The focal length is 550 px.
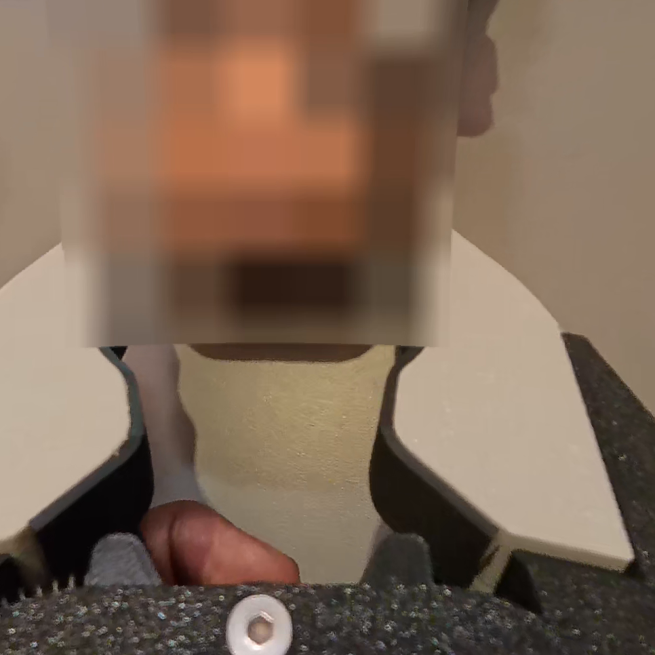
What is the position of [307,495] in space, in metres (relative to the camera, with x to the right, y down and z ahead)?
(-0.007, 0.043, 0.151)

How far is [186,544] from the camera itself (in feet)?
0.368

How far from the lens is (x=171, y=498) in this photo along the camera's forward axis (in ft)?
0.494

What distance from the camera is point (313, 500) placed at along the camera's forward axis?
15.1 centimetres

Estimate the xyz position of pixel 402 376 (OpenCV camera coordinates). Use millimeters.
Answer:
(10, 7, 85)

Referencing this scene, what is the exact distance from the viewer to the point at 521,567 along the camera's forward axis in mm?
66

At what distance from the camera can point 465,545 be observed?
0.234 ft

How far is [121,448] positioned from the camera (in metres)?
0.071

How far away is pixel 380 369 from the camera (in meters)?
0.161

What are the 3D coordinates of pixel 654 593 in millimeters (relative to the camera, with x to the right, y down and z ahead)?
(33, 26, 65)

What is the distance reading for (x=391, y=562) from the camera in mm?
63

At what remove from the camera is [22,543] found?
0.061 m
